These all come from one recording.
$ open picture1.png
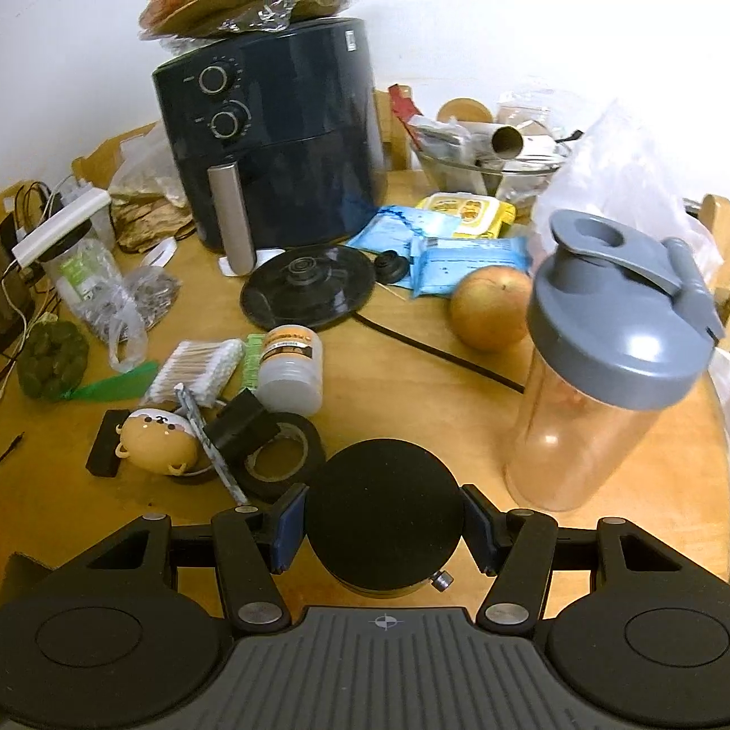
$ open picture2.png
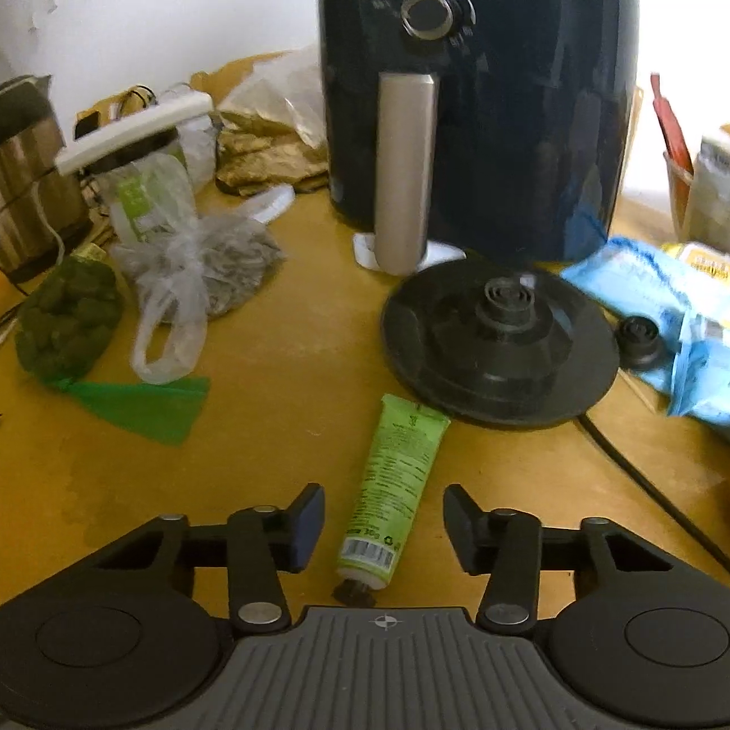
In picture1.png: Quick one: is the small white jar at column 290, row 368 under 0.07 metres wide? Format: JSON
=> {"estimate": true}
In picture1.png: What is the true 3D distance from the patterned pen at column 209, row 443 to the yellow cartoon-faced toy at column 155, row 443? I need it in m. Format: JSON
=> {"estimate_m": 0.041}
